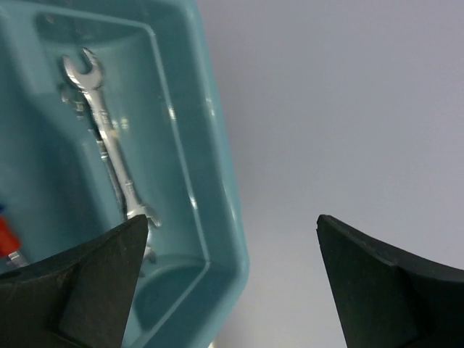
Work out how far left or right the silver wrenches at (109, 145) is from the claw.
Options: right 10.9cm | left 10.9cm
left 10.9cm
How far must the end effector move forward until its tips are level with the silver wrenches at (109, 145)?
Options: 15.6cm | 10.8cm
10.8cm
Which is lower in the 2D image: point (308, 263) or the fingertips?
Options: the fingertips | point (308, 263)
point (308, 263)
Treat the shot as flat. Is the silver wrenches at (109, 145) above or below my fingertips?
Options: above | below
above
